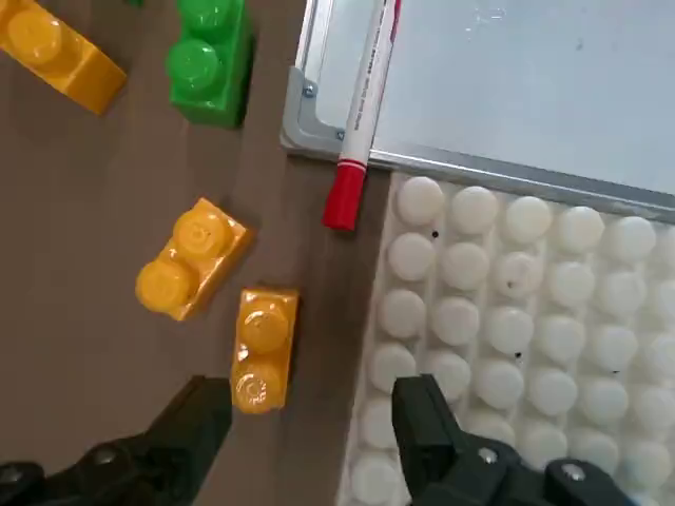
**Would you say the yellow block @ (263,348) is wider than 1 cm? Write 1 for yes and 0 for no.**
1

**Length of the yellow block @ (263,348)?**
6.5 cm

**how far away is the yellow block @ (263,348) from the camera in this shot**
20.6 cm

